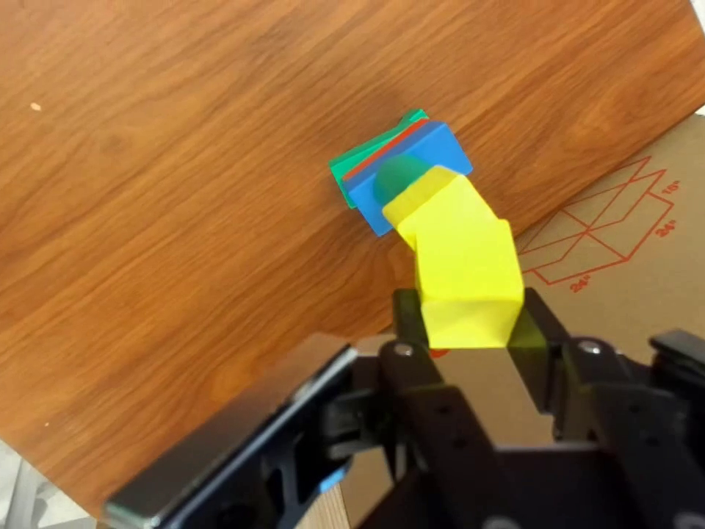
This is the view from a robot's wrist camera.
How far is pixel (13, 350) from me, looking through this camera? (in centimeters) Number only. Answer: 39.8
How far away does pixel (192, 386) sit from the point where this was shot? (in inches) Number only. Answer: 16.5
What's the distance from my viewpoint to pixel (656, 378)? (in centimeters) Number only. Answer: 11.8
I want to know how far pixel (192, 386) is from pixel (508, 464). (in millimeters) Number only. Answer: 365
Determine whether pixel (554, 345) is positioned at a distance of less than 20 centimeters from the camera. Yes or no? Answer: yes
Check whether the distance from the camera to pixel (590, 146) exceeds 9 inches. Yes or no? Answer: yes
